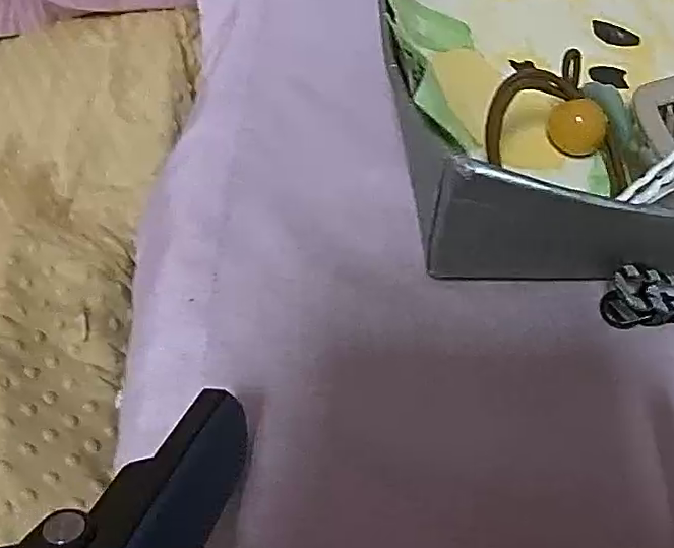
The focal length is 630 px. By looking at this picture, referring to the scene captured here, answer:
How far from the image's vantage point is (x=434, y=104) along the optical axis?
123 mm

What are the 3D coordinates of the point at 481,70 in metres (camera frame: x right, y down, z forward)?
(0.049, -0.071, 0.206)

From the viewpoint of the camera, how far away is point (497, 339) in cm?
14.4

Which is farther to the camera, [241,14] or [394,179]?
[241,14]

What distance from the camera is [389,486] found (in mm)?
121

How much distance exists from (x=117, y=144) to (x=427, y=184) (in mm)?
467

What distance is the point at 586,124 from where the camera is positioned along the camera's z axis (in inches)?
6.84

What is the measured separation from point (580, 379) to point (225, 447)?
0.082m

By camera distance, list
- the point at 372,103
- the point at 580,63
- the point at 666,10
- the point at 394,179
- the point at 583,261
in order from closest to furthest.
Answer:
the point at 583,261 < the point at 394,179 < the point at 372,103 < the point at 580,63 < the point at 666,10

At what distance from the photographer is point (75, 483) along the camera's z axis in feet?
1.139

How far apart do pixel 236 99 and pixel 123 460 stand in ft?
0.393

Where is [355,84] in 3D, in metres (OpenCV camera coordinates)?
(0.005, -0.063, 0.204)

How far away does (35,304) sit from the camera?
423mm

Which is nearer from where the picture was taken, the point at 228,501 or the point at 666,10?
the point at 228,501

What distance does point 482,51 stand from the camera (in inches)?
8.46

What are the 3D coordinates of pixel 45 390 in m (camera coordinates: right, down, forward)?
(-0.198, 0.079, 0.382)

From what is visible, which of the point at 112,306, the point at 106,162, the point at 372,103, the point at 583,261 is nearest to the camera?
the point at 583,261

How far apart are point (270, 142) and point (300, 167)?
0.046 feet

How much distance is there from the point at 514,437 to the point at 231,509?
6.1cm

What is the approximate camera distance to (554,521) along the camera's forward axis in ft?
0.380

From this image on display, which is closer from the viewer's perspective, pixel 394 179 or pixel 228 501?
pixel 228 501

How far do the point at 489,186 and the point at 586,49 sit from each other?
138 mm

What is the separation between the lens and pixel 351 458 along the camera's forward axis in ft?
0.409
